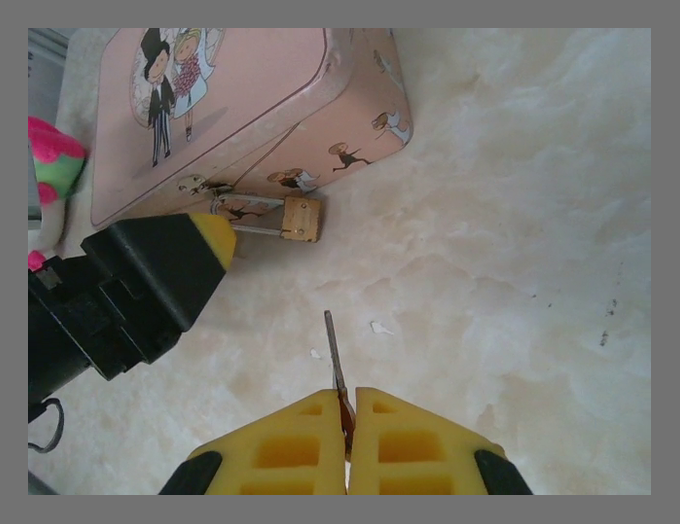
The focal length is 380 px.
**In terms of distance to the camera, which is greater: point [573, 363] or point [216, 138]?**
Point [216, 138] lies farther out.

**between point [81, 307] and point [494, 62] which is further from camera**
Point [494, 62] is deeper.

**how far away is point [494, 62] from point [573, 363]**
16.6 centimeters or so.

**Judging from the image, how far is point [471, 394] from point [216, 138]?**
Best guess: 19.5 centimeters.

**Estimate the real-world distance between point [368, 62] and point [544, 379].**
17.8 centimeters

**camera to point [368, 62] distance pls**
That's 19.5 centimeters.

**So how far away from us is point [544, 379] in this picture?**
The depth is 17.8 centimeters.

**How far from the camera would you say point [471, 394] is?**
Somewhere near 19.6 centimeters.

